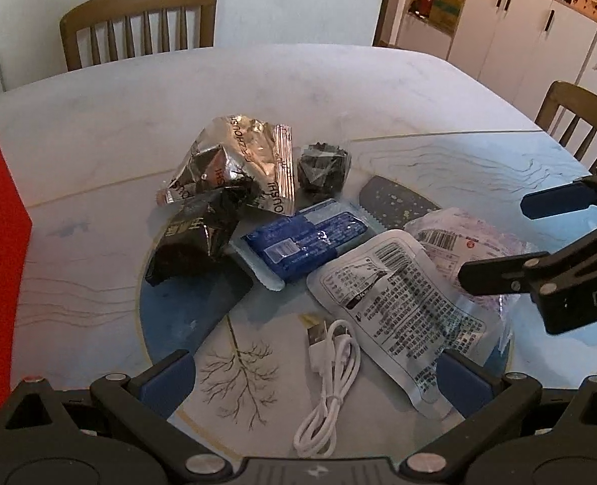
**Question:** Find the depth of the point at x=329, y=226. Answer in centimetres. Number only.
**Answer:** 24.3

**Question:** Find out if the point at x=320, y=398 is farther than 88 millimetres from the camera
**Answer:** Yes

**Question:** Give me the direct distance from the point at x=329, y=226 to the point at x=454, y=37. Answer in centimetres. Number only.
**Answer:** 263.4

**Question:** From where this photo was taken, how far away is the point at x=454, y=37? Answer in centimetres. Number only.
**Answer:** 218.7

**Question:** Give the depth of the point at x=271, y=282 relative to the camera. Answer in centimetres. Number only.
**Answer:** 21.1

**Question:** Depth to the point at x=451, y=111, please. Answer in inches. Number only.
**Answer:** 17.1

